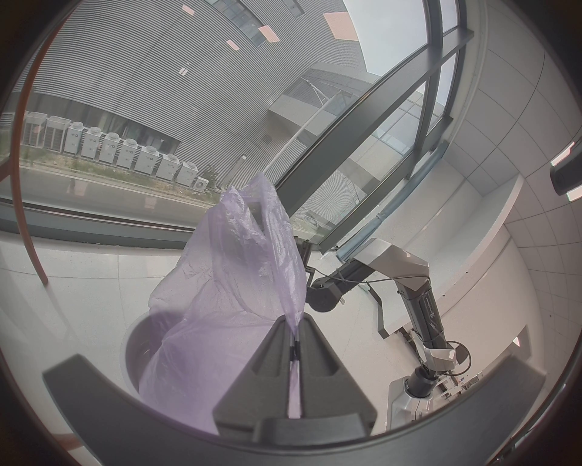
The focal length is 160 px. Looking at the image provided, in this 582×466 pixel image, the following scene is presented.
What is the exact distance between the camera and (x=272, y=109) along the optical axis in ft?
1.638

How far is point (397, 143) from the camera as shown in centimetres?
122.7

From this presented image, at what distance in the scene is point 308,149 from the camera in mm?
725

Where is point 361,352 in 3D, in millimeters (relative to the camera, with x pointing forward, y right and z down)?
(1022, 571, 958)

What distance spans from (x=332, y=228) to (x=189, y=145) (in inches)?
68.34

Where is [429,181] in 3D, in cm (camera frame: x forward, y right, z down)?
(213.3, 245.1, -92.4)

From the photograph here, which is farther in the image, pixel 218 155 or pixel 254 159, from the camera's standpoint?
pixel 254 159

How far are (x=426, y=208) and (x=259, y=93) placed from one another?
298.2 centimetres

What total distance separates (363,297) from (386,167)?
174.8 centimetres

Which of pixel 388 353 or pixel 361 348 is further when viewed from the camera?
pixel 388 353

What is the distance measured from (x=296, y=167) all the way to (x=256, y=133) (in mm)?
268

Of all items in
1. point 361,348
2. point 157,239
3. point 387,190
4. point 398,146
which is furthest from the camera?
point 387,190

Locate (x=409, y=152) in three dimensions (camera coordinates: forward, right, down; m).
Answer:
(1.534, 1.488, -1.017)

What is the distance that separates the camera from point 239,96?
0.403 metres

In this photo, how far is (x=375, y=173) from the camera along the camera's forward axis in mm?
1438

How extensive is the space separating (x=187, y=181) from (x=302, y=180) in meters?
0.506

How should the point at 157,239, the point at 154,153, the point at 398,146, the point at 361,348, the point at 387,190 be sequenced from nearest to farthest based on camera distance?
the point at 154,153 → the point at 157,239 → the point at 361,348 → the point at 398,146 → the point at 387,190

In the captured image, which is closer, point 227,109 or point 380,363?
point 227,109

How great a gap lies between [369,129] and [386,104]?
17.5 centimetres

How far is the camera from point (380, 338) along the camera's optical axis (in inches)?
57.78

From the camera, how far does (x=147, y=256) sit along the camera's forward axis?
46.2cm

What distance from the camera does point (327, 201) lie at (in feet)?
4.345

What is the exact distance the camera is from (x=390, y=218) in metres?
2.416
